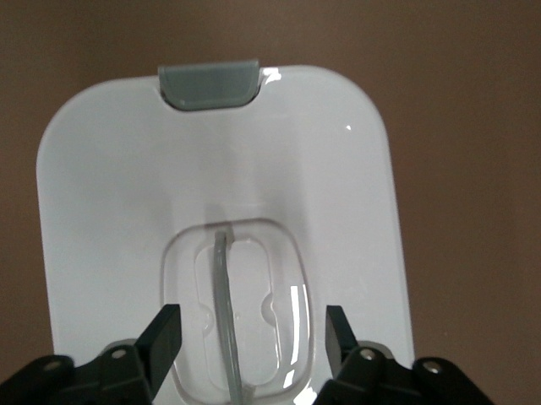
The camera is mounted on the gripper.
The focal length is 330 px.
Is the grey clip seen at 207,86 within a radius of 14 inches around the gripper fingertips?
Yes.

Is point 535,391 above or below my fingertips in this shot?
Below.

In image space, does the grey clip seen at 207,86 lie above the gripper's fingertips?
Yes.

